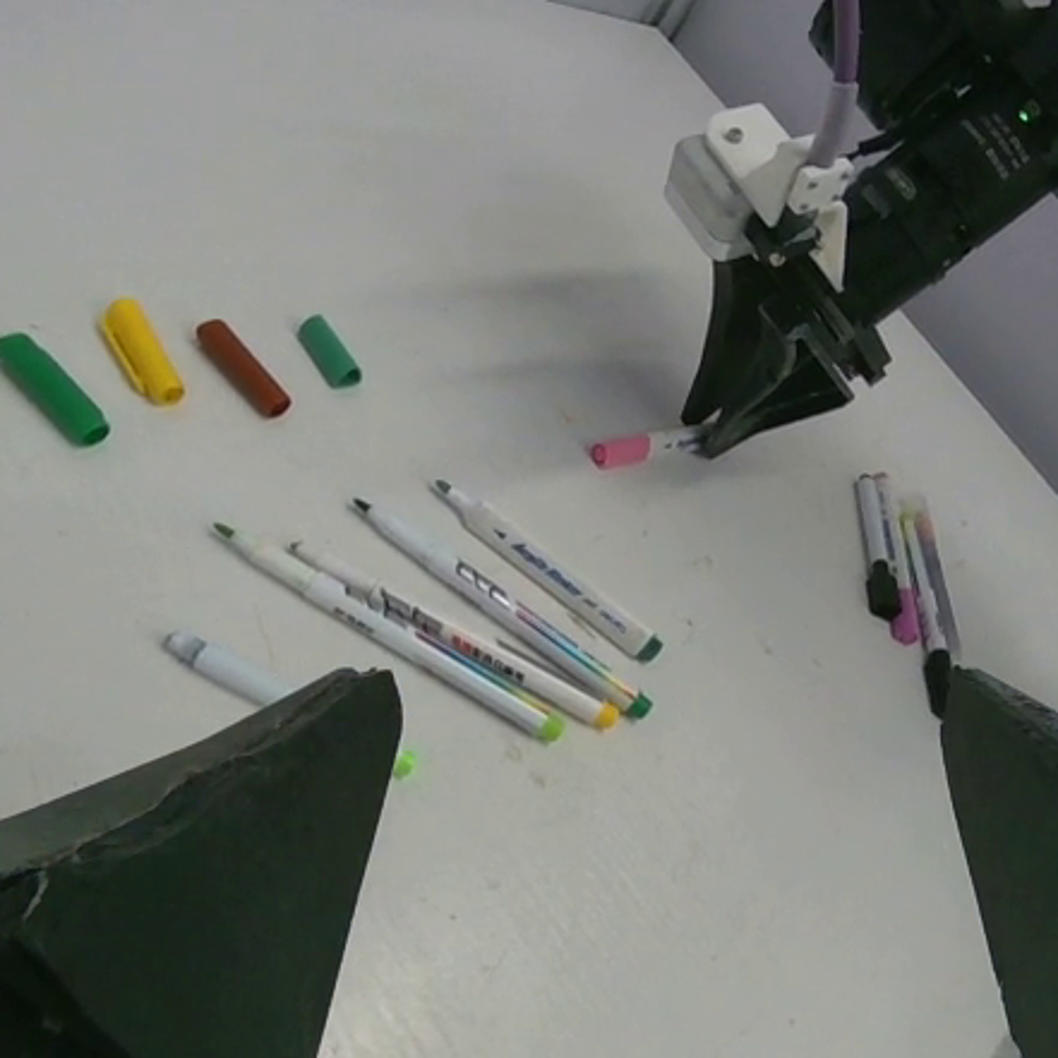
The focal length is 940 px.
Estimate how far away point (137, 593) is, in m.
0.285
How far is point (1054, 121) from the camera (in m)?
0.367
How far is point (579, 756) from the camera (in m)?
0.341
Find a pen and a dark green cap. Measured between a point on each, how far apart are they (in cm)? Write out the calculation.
Pen: pixel (269, 557), depth ~ 31.1 cm
Dark green cap: pixel (29, 365), depth ~ 29.9 cm
Gap in the image plane ~ 9.5 cm
Depth gap = 31.1 - 29.9 = 1.2 cm
Straight-line distance = sqrt(gap in the image plane**2 + depth gap**2) = sqrt(9.5**2 + 1.2**2) = 9.6 cm
